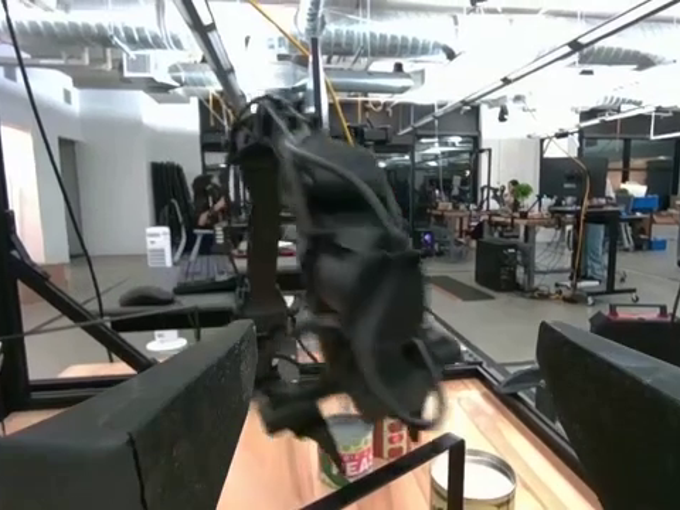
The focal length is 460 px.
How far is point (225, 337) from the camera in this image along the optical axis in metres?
0.094

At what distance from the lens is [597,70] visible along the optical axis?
514.6 centimetres

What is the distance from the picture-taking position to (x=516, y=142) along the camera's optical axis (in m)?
5.409

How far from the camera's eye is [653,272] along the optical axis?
5.033 metres

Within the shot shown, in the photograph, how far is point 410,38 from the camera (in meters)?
4.331

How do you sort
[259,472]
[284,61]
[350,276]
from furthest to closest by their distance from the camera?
[284,61], [259,472], [350,276]

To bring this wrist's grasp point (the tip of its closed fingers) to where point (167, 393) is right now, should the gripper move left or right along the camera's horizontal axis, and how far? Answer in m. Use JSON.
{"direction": "left", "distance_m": 0.041}

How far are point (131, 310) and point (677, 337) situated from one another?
2.893 m

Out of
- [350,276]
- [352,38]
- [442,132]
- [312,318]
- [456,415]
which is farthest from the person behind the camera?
[442,132]

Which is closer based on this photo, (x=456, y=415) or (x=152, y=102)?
(x=456, y=415)

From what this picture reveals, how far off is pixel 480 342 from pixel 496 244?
1.760m

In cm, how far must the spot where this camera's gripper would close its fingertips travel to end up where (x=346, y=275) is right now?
19.2

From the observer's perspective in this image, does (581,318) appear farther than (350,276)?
Yes

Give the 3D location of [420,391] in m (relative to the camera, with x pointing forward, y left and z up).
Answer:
(0.328, -0.058, -0.099)

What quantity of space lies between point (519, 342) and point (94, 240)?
4826mm

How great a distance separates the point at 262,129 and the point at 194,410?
46.3 cm

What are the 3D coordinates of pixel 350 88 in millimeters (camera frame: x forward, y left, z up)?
(5269, -126, 1918)

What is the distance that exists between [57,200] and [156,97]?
1637 millimetres

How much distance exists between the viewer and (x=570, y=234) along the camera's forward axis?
185.11 inches

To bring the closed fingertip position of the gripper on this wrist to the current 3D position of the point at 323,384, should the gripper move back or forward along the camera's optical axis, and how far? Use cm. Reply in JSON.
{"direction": "forward", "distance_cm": 27.9}

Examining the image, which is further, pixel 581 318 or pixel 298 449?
pixel 581 318

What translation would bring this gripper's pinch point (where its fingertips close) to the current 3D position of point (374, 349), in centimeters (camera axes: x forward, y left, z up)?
(19.2, -0.8, -4.3)

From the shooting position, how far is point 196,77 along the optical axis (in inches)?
201.59

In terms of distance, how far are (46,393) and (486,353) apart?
290.3 cm

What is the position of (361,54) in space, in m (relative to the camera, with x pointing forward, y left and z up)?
(4.486, -0.219, 1.971)

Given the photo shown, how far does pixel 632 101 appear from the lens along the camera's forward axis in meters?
5.164

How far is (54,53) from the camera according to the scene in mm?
4397
